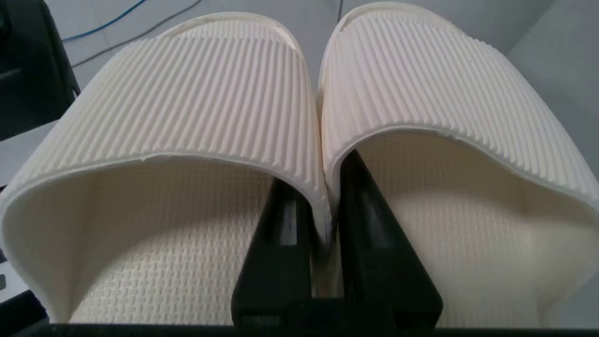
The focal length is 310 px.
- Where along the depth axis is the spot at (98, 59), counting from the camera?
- About 33.9 inches.
